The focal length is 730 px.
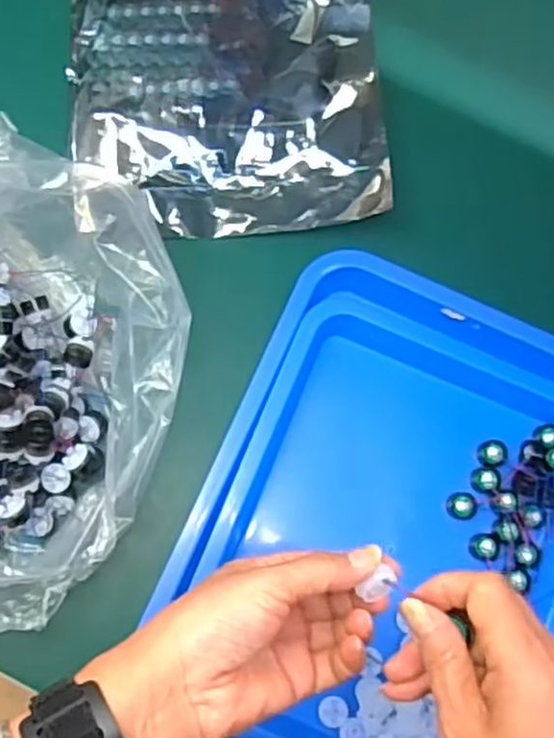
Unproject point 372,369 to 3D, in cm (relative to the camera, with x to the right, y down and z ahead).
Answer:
(7.5, 0.2, 59.8)

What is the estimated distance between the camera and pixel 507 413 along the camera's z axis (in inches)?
23.62

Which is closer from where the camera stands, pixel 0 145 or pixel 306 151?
pixel 0 145

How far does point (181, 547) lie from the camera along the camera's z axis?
1.715 feet

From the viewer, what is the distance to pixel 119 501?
1.699ft

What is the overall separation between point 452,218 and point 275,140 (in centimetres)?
16.7

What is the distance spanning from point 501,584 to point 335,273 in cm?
31.0

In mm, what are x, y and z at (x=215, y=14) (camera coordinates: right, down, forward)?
(-53, -294, 627)

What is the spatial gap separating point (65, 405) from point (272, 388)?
15.4 centimetres

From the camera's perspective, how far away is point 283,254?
2.043ft

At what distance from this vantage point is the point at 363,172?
61.8cm

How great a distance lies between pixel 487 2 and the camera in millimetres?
728

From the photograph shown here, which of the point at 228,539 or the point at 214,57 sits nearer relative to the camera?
the point at 228,539

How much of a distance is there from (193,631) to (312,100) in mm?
464

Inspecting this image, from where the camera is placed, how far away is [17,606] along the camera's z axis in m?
0.502

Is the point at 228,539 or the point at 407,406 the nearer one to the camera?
the point at 228,539

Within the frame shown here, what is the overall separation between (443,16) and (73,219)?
0.412 metres

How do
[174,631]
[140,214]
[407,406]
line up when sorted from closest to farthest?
[174,631] < [140,214] < [407,406]

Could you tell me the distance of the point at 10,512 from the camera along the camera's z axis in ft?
1.646

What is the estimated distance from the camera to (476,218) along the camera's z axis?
65.6 centimetres

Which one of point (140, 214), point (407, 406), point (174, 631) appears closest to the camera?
point (174, 631)

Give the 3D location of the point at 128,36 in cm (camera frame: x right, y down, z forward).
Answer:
(-12.6, -27.7, 62.3)

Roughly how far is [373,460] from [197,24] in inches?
15.28
